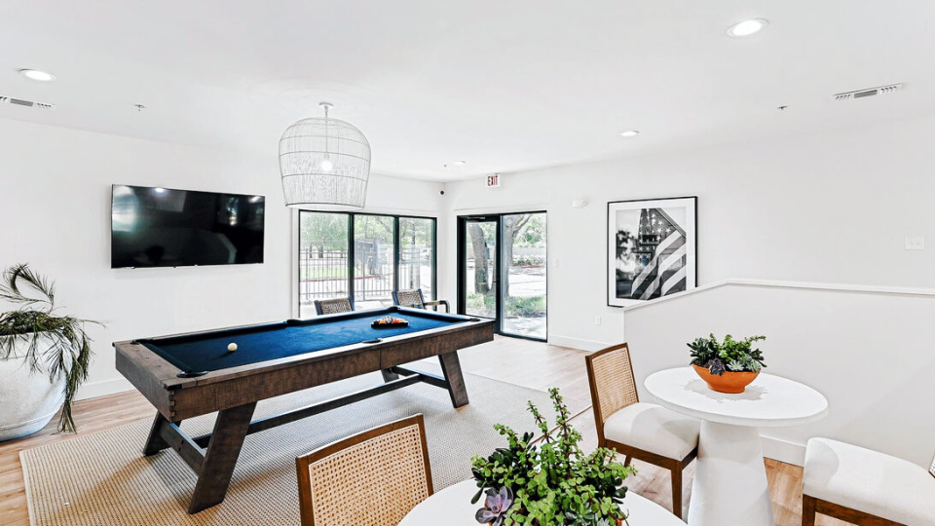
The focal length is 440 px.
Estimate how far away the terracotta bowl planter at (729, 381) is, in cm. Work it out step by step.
Edge pixels: (691, 366), (758, 374)
Actual size ~ 30.0 cm
Size in the image = sqrt((758 - 691)**2 + (374 - 366)**2) = 67 px
Depth = focal length * actual size / size in the image = 440 * 30.0 / 67 = 197.0 cm
